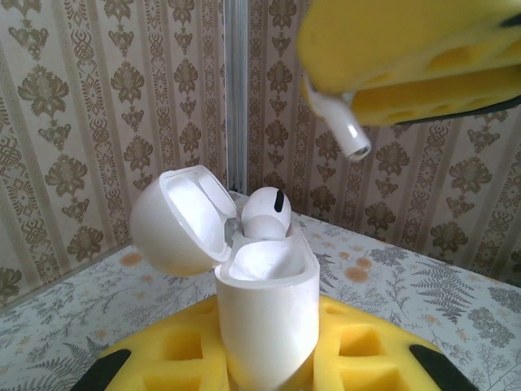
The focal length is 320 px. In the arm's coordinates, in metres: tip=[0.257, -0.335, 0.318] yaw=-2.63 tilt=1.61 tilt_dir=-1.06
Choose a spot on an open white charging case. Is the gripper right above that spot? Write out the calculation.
Open white charging case: pixel (264, 301)
Where the gripper would land: (269, 312)
Error right in the image ~ -0.002 m
Error up in the image ~ -0.028 m, ignoring height (the point only appears above the landing spot because of the viewpoint)
Image right, in the arm's axes = (cos(yaw), sin(yaw)) = (cos(-2.63), sin(-2.63)) = (-0.872, -0.490)
Image up, in the arm's axes = (-sin(yaw), cos(yaw)) = (0.490, -0.872)
Move = error right * image right + error up * image up = -0.002 * (-0.872, -0.490) + (-0.028) * (0.490, -0.872) = (-0.012, 0.025) m
New position = tip + move = (0.257, -0.335) + (-0.012, 0.025) = (0.245, -0.310) m
Distance to move = sqrt((-0.012)**2 + 0.025**2) = 0.028 m
Lined up (within 0.02 m)? 0.028 >= 0.02, so no
